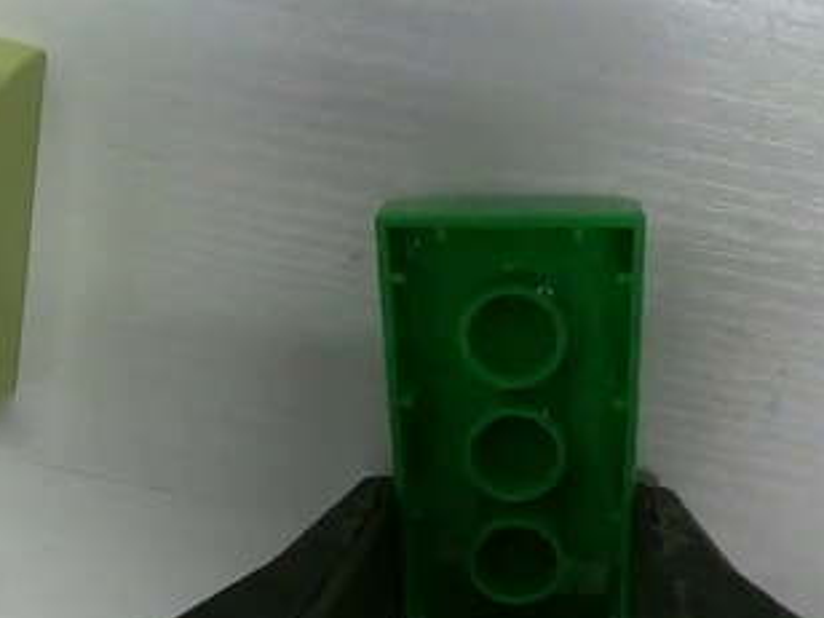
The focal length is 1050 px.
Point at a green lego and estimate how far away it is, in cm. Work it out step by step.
Location: (509, 292)
Endpoints: (394, 430), (635, 430)
Size in pixels = 635 − 394 = 241 px
Actual size ≈ 3.1 cm
Distance = focal length × actual size ÷ size in pixels = 1050 × 3.1 ÷ 241 = 13.5 cm
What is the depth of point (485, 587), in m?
0.142
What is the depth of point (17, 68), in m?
0.123
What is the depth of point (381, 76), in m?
0.129
